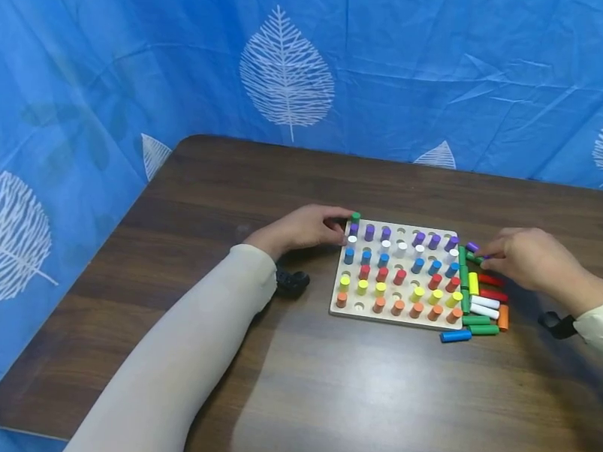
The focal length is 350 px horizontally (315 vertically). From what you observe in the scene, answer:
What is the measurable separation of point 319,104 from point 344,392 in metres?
0.52

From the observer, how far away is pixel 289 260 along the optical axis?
0.57m

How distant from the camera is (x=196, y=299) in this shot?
0.39 meters

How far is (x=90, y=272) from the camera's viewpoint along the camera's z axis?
0.57m

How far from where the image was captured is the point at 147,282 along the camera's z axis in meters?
0.56

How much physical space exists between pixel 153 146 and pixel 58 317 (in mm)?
353

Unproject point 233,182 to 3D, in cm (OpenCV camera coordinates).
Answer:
(-12.7, -9.1, 68.4)

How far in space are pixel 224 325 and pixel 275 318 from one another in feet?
0.43

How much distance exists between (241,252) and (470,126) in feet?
1.55

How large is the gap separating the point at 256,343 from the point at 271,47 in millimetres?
489

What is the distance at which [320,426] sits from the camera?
41.8 centimetres

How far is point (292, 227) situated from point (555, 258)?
0.35m

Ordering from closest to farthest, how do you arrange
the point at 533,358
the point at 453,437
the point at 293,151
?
1. the point at 453,437
2. the point at 533,358
3. the point at 293,151

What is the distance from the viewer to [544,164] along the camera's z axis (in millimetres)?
631

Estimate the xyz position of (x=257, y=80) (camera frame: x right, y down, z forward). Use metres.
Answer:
(-0.072, -0.274, 0.613)

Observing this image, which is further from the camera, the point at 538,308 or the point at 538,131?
the point at 538,131

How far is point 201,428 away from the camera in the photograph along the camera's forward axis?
1.417 ft

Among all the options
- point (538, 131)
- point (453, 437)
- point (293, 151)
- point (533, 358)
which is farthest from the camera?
point (293, 151)

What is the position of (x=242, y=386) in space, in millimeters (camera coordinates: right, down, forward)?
(-74, 227, 455)

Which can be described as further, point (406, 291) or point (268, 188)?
point (268, 188)

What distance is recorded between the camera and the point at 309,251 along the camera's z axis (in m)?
0.57

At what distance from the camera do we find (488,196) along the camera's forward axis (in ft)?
2.11

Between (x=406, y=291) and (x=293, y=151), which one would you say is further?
(x=293, y=151)
